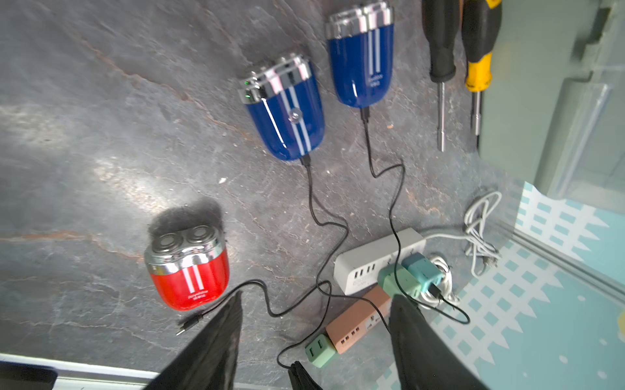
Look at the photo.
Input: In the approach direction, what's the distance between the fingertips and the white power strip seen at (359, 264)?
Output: 0.160 meters
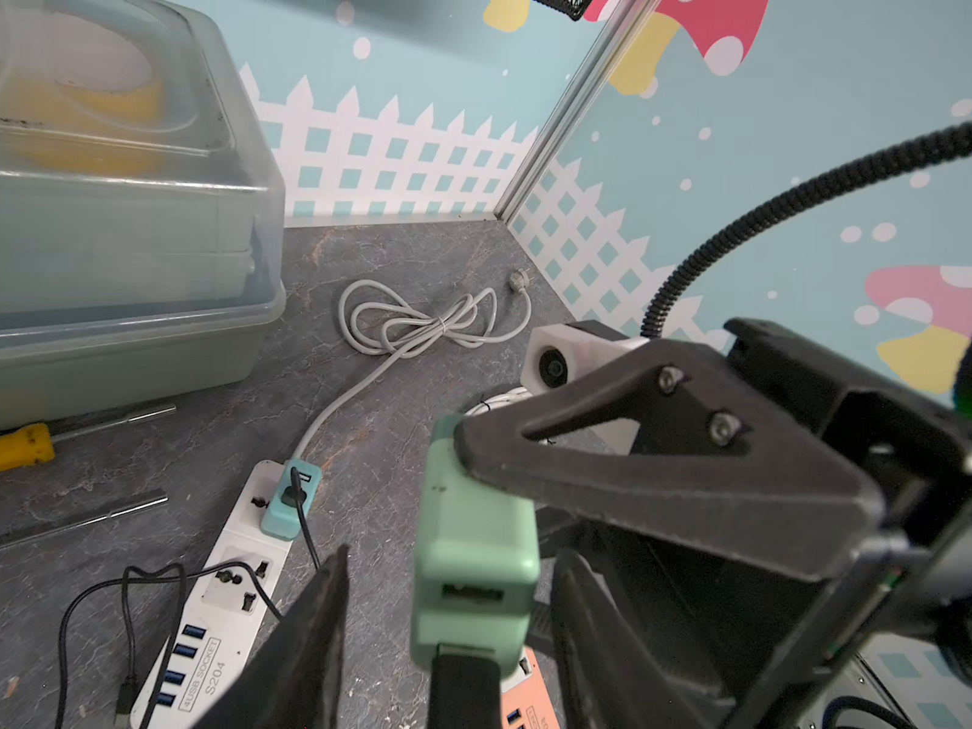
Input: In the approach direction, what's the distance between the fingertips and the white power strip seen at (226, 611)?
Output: 0.103 meters
